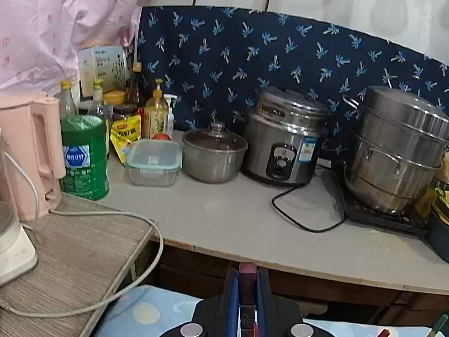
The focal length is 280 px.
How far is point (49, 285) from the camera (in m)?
0.350
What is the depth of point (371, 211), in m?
0.724
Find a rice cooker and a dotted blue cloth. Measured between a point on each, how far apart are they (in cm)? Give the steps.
Rice cooker: at (285, 131), depth ≈ 73.4 cm
Dotted blue cloth: at (148, 311), depth ≈ 43.4 cm
Offset across the image ≈ 46.3 cm
Depth offset = 73.4 − 43.4 = 30.0 cm
Distance = √(offset across the image² + depth offset²) = √(46.3² + 30.0²) = 55.2 cm
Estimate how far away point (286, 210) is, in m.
0.732
